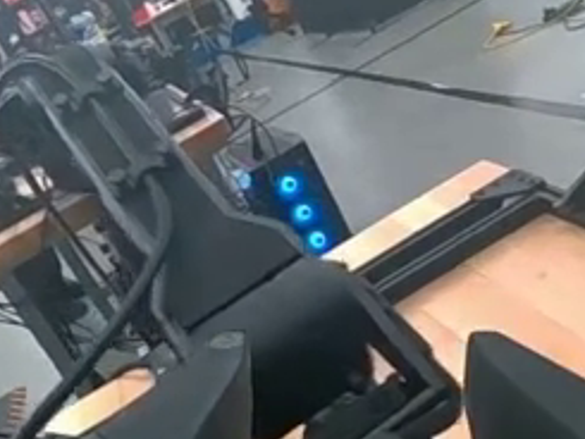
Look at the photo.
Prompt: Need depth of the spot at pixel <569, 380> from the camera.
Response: About 8.6 cm

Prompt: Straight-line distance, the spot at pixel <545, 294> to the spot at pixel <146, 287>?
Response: About 43.5 cm

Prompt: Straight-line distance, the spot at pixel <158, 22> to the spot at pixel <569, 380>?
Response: About 556.2 cm

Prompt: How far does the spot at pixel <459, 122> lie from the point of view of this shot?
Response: About 365.9 cm

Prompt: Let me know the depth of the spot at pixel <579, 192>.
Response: About 72.4 cm

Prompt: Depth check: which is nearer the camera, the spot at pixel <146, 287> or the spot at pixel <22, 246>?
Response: The spot at pixel <146, 287>

